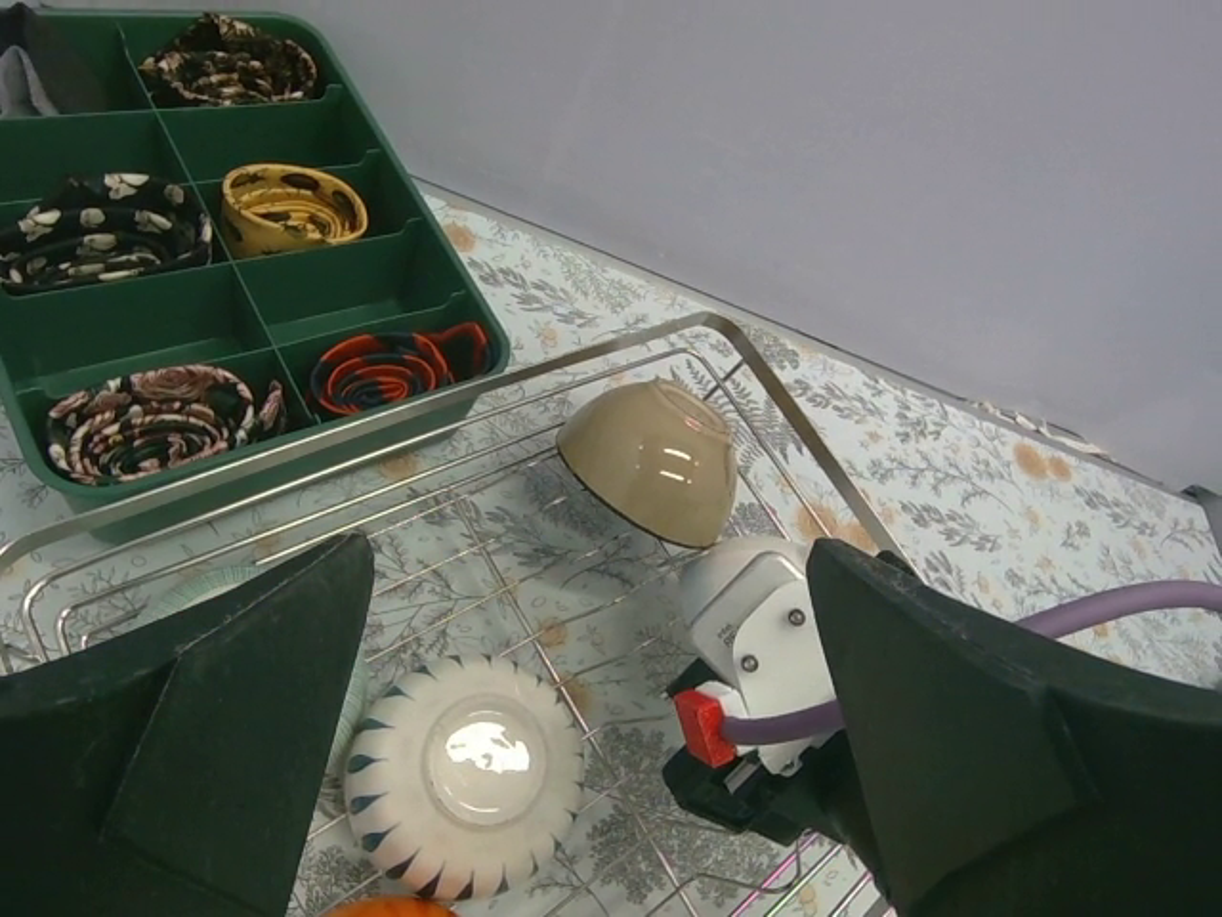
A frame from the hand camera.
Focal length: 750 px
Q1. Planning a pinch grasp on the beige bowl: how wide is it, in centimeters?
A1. 9.9

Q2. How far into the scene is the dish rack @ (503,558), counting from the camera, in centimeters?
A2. 46.0

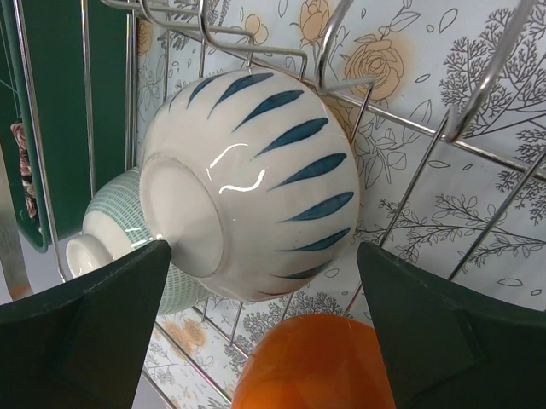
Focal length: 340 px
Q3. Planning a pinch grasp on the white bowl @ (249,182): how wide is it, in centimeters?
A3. 8.7

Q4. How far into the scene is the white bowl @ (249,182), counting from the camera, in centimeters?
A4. 11.7

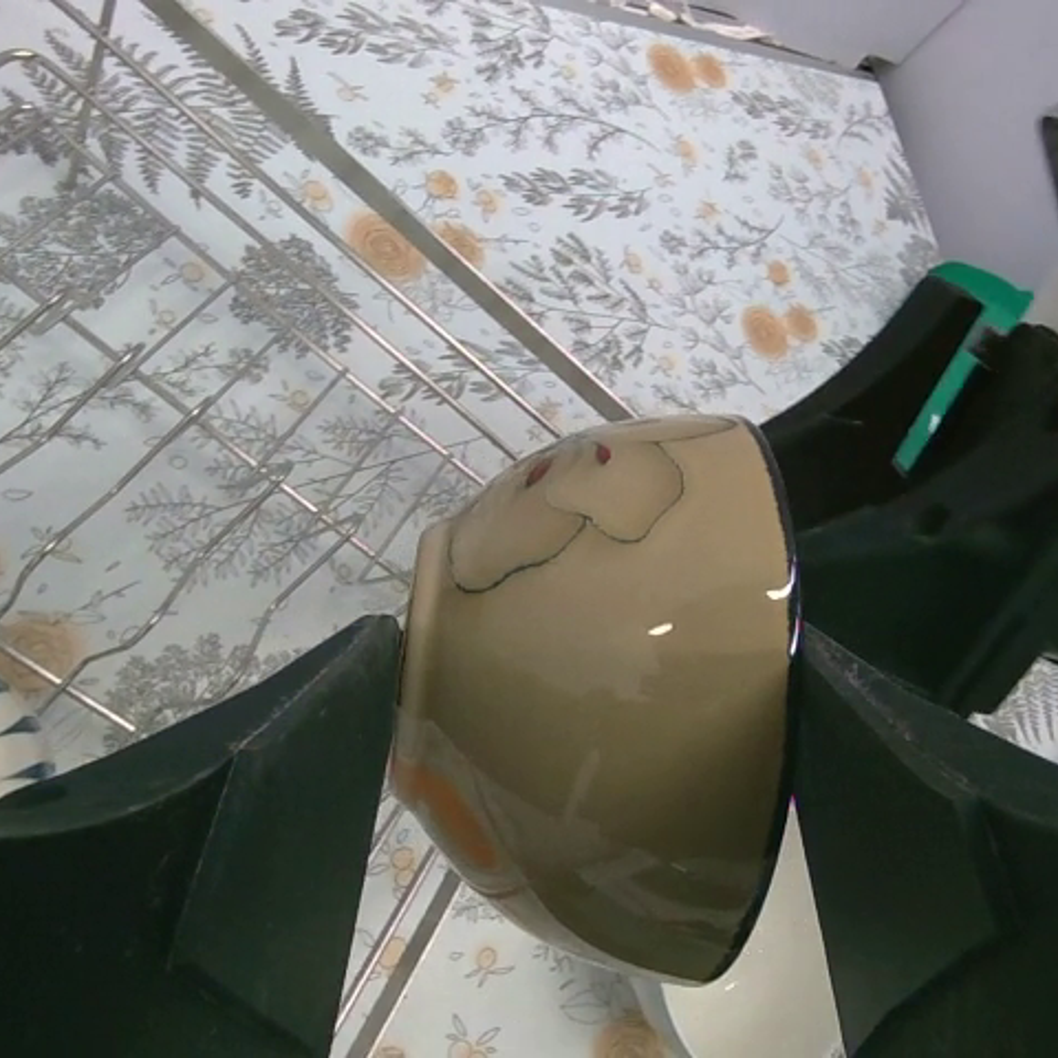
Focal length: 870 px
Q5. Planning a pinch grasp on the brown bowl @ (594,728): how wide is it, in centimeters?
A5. 6.3

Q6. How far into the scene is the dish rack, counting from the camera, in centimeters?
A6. 37.2

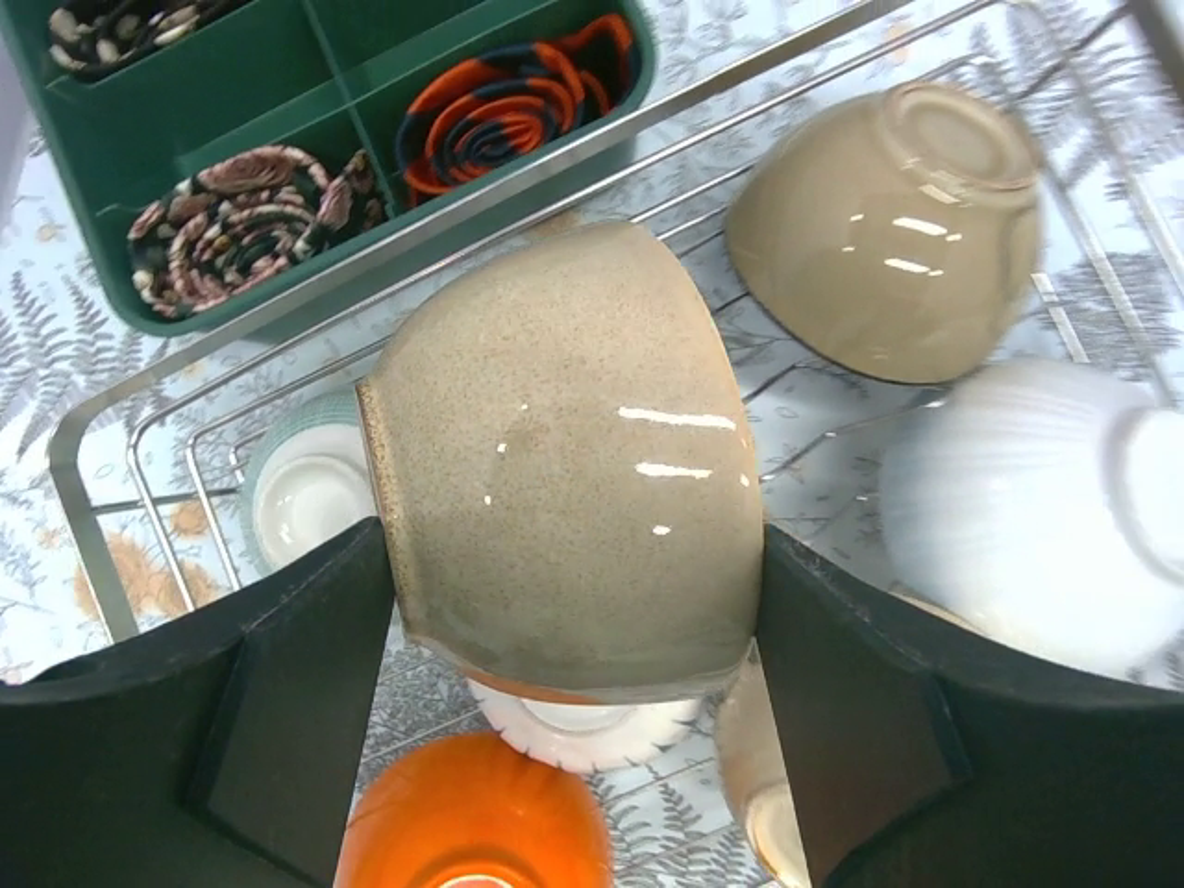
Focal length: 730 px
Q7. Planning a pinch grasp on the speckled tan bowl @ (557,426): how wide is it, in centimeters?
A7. 6.8

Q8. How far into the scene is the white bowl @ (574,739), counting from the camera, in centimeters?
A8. 27.0

